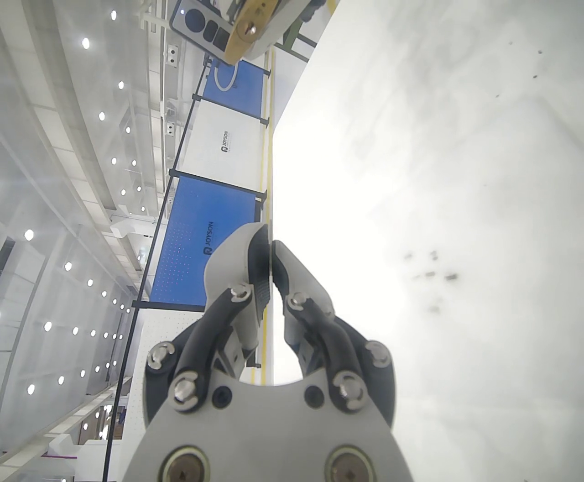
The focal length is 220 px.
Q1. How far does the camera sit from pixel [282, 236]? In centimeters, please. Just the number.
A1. 54.7

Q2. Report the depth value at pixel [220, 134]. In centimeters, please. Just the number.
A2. 289.9

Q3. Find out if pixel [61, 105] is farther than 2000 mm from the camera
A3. Yes

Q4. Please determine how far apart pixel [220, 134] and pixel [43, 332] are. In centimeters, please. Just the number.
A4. 477.7

